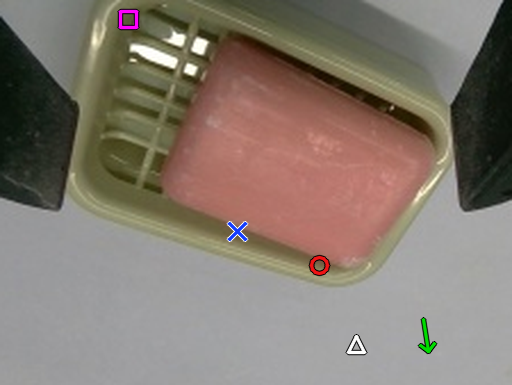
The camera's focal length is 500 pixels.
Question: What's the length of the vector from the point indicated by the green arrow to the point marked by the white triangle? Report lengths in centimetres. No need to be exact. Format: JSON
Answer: {"value_cm": 4}

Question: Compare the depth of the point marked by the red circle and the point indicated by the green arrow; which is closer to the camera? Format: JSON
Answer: {"value": "point marked by the red circle"}

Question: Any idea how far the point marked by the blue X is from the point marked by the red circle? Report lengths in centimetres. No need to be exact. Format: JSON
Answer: {"value_cm": 3}

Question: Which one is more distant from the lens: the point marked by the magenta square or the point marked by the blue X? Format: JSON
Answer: {"value": "point marked by the blue X"}

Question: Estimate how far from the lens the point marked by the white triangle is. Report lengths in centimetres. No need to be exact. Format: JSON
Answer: {"value_cm": 26}

